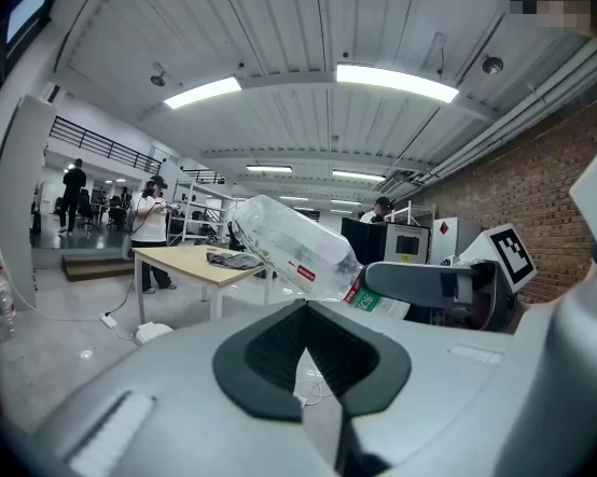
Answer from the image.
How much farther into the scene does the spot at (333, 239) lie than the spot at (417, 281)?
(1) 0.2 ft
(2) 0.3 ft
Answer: 1
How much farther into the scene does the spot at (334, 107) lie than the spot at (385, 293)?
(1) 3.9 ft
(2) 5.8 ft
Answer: 2
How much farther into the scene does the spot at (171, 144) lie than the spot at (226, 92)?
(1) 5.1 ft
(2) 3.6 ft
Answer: 1
